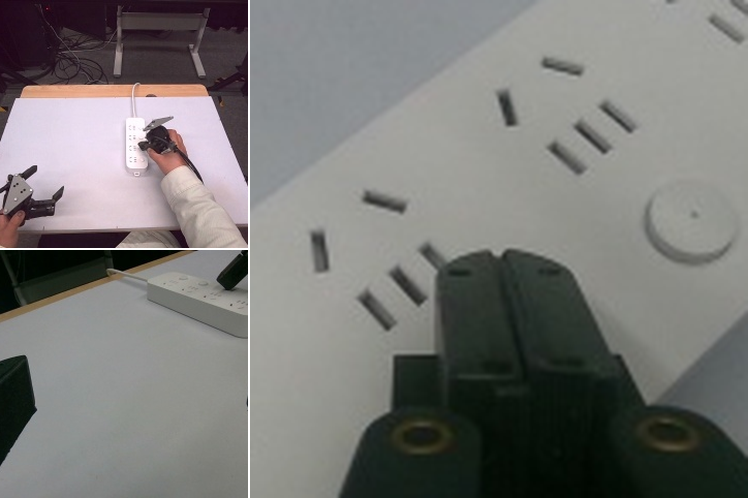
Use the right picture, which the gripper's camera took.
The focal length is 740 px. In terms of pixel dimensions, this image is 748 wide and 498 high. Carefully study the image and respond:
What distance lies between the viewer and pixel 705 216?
125 millimetres

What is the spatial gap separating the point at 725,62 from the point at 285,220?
84 mm

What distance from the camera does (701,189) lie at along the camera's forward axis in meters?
0.127

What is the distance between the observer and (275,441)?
105mm

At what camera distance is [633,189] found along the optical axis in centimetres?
12.8

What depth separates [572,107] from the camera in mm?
134

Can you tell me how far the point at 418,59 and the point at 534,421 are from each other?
0.121m

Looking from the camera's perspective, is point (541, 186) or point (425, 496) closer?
point (425, 496)

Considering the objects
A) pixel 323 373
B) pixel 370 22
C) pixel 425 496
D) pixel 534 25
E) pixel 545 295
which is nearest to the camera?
pixel 425 496

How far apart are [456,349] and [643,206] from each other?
59 millimetres

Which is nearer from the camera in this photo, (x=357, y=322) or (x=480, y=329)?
(x=480, y=329)

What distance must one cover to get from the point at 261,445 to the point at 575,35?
91 millimetres

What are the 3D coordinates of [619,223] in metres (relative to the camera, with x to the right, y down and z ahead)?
(0.019, -0.004, 0.125)

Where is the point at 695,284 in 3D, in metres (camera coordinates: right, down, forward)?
(0.030, 0.006, 0.121)

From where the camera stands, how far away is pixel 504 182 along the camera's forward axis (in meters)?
0.127

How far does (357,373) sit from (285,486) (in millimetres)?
19

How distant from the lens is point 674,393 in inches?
5.71

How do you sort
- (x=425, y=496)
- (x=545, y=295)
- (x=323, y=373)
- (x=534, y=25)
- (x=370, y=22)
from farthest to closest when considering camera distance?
(x=370, y=22) > (x=534, y=25) > (x=323, y=373) > (x=545, y=295) > (x=425, y=496)

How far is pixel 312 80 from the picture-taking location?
17.1 cm

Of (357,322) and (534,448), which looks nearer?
(534,448)

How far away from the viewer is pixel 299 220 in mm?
121

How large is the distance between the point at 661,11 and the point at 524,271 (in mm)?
75

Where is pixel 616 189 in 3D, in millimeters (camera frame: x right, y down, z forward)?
(19, -10, 127)
